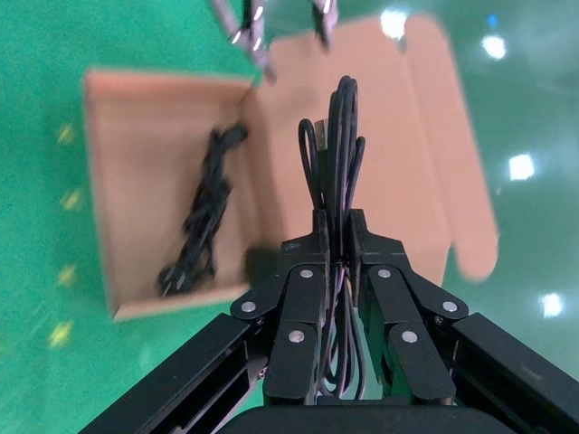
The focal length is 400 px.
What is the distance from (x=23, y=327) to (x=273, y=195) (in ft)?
0.899

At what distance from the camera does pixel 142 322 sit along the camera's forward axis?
0.418 m

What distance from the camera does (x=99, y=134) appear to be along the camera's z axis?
441 mm

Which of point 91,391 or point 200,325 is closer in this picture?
point 91,391

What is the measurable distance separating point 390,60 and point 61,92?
35.6 cm

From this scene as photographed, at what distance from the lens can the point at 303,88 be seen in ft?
1.495

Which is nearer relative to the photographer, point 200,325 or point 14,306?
point 14,306

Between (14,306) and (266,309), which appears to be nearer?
(266,309)

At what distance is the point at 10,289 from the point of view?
0.373 m

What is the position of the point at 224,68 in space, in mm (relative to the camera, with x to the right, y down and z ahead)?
(-86, -199, 536)

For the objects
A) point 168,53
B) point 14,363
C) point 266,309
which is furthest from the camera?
point 168,53

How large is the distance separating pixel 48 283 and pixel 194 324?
0.146 metres

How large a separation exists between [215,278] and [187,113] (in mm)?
204

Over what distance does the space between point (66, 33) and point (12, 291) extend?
0.921ft

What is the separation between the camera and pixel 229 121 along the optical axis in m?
0.514

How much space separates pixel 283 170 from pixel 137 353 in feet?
0.815

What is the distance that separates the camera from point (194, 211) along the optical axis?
0.451 meters

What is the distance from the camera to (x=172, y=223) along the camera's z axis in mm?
455

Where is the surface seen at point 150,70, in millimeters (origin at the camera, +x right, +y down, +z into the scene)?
(-167, -177, 488)

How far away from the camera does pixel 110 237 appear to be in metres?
0.422

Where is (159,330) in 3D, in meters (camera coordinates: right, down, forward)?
(-0.137, 0.120, 0.425)

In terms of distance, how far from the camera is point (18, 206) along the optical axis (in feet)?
1.288

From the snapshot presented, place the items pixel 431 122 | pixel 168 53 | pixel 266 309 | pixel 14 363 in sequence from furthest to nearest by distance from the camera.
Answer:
pixel 168 53, pixel 431 122, pixel 14 363, pixel 266 309
